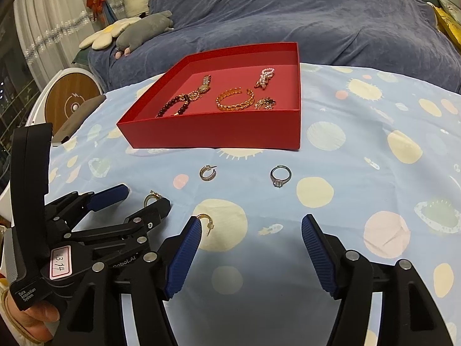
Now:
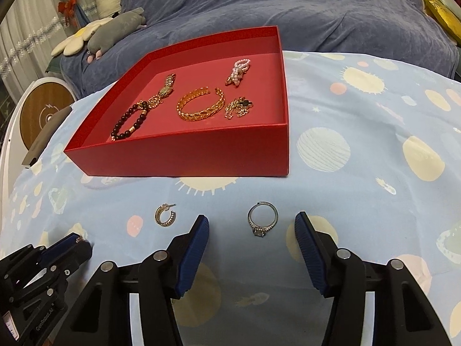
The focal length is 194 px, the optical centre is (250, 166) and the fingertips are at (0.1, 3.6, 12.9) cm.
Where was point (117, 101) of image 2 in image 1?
[160, 93]
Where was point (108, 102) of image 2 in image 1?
[153, 93]
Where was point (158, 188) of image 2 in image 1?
[202, 155]
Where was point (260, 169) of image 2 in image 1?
[280, 143]
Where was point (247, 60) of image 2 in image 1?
[272, 69]
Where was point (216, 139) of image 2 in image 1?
[247, 121]
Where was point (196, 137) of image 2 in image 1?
[231, 118]
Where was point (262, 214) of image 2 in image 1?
[280, 172]
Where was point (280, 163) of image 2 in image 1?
[294, 139]
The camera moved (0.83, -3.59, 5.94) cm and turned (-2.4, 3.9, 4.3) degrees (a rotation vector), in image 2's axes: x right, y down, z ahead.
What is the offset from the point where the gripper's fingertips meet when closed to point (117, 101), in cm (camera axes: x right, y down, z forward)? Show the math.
In image 1: (160, 93)
Lens distortion: too large to triangulate
Depth by eye ≈ 22.8 cm
Right of the camera ≈ -19.9 cm
Down from the camera ≈ -9.8 cm
Offset = (right, down, depth) - fingertips = (-19.9, -9.8, 22.8) - (0.1, 3.6, 12.9) = (-20.0, -13.4, 9.9) cm
Between the fingers? no
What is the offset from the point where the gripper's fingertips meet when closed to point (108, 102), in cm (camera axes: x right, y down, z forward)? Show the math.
In image 1: (153, 93)
Lens distortion: too large to triangulate
Depth by eye ≈ 21.1 cm
Right of the camera ≈ -20.2 cm
Down from the camera ≈ -9.1 cm
Offset = (right, down, depth) - fingertips = (-20.2, -9.1, 21.1) - (0.1, 3.6, 12.9) = (-20.3, -12.7, 8.2) cm
Between the fingers? no
